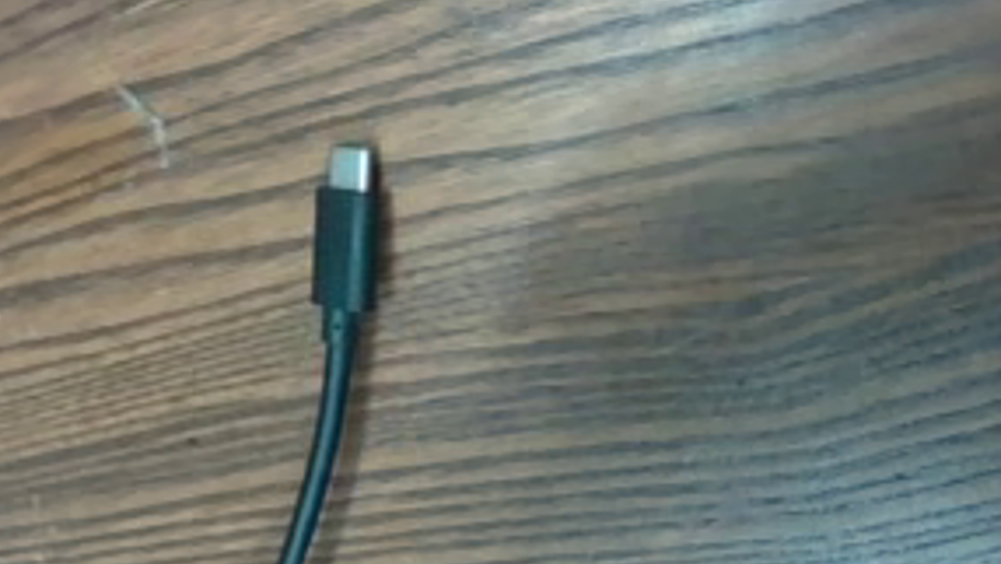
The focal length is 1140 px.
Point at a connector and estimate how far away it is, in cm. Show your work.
Position in the image: (344, 243)
Opposite edges: (344, 145), (344, 320)
Apparent span = 320 − 145 = 175 px
Actual span ≈ 2.9 cm
Depth = focal length × actual span ÷ apparent span = 1140 × 2.9 ÷ 175 = 18.9 cm
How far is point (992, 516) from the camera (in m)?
0.179
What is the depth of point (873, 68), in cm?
16.2
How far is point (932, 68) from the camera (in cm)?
15.9
